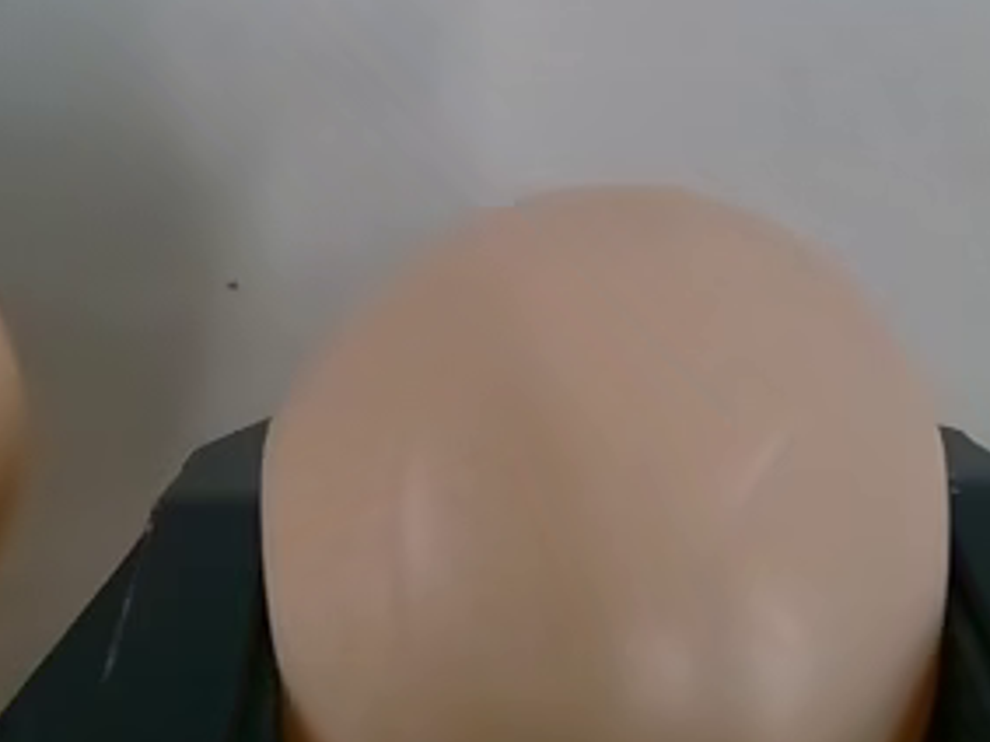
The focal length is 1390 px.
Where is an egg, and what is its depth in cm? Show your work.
Location: (603, 505)
Edges: (267, 589), (942, 589)
Size in the image = 942 - 267 = 675 px
Actual size: about 3.3 cm
Depth = focal length * actual size / size in the image = 1390 * 3.3 / 675 = 6.8 cm
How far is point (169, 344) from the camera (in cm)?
11.1
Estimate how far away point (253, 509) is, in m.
0.073
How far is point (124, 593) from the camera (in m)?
0.067
